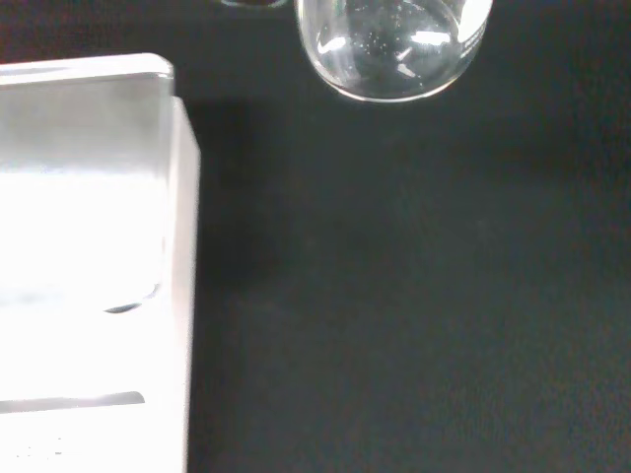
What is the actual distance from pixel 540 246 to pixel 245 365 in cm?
18.3

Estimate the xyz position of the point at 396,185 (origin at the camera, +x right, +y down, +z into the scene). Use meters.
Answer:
(0.050, -0.033, 0.381)

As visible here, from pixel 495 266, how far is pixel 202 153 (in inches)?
7.77

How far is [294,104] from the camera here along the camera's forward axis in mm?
418

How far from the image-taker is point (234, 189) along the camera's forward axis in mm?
379

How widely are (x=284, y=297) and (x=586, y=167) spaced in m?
0.209

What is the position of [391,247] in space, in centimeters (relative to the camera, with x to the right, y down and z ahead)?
(4.4, 0.6, 35.6)

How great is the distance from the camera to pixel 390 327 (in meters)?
0.329

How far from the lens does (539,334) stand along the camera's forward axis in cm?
32.6

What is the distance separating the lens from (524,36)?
445 millimetres

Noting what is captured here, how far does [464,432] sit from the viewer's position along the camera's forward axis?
29.9 cm

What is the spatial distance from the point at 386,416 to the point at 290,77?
0.812 ft

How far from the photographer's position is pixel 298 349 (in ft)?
1.059

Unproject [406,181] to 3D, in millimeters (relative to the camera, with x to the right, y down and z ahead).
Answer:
(56, -35, 382)

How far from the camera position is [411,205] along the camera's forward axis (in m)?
0.372

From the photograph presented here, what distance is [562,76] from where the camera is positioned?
0.425 meters

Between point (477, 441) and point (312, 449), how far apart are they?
0.265 ft

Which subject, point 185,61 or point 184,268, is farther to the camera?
point 185,61

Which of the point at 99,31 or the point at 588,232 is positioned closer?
the point at 588,232

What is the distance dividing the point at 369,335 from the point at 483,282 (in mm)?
74

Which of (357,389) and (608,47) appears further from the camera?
(608,47)
